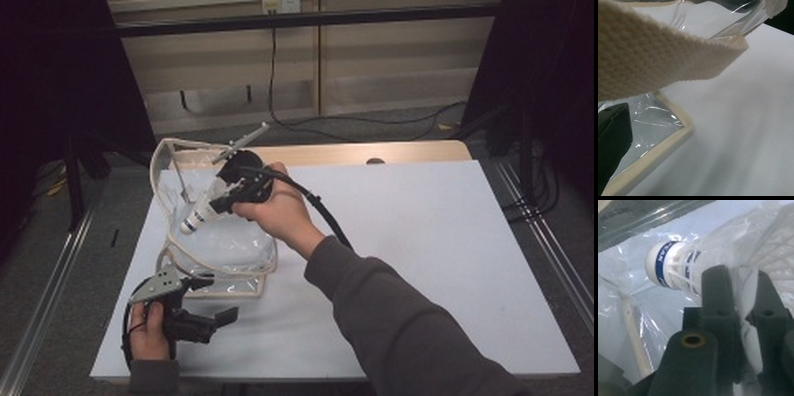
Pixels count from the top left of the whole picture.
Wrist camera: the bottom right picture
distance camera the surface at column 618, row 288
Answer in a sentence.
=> Relative to the camera, the surface at column 618, row 288 sits at a depth of 34.1 centimeters.
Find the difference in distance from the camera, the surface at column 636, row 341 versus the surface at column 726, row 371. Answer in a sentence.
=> The depth of the surface at column 636, row 341 exceeds that of the surface at column 726, row 371 by 22.2 centimeters.
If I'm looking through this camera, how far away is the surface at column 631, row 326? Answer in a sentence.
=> The z-distance from the camera to the surface at column 631, row 326 is 30.9 centimeters.
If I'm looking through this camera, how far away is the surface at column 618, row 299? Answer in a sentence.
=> The depth of the surface at column 618, row 299 is 33.3 centimeters.
